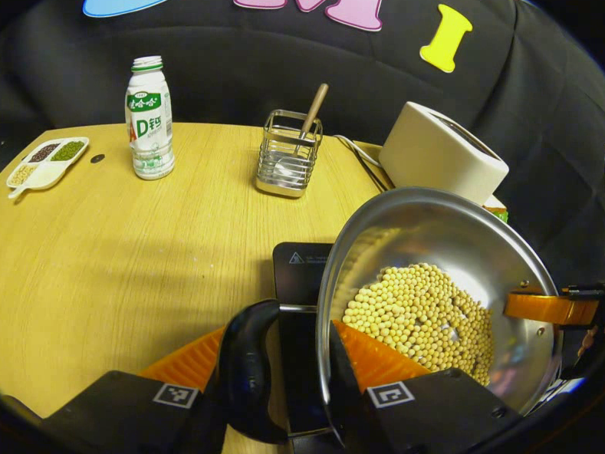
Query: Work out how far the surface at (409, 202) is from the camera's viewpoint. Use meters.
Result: It's 0.204 m away.
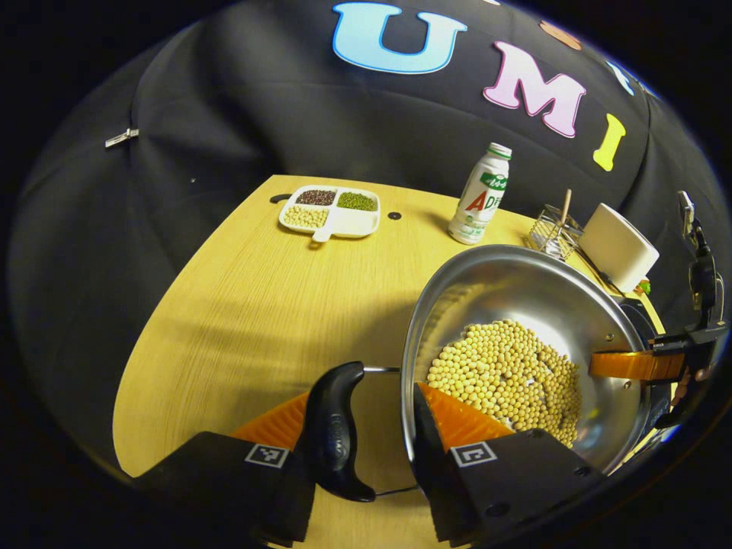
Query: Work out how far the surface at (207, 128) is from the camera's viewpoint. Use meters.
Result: It's 0.392 m away.
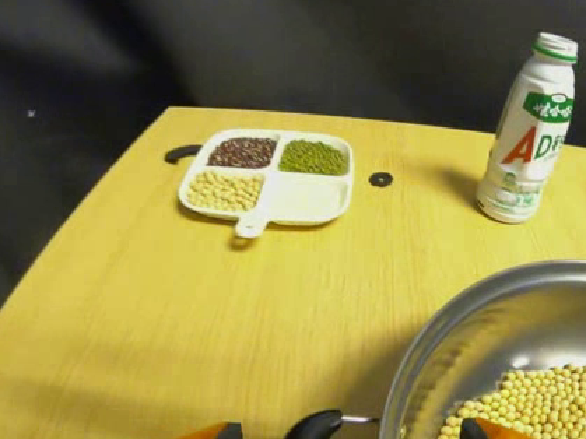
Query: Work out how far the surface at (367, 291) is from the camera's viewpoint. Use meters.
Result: It's 0.330 m away.
